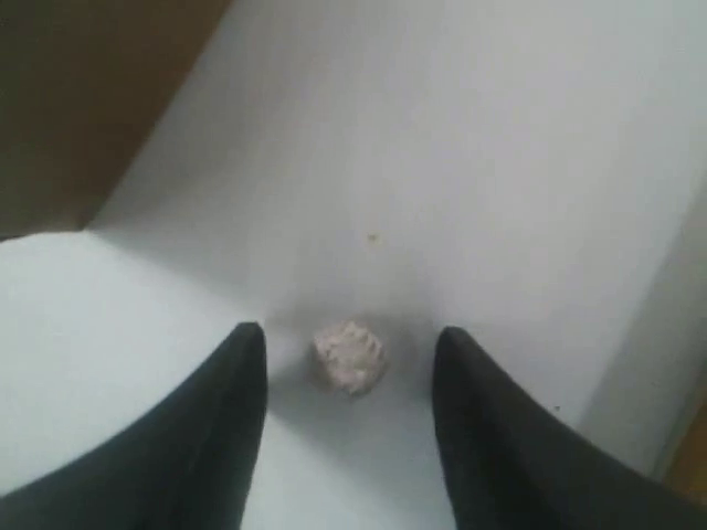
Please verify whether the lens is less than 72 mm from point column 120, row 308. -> No.
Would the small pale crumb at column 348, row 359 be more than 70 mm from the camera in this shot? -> Yes.
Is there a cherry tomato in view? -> No.
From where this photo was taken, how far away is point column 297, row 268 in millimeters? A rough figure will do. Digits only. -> 126
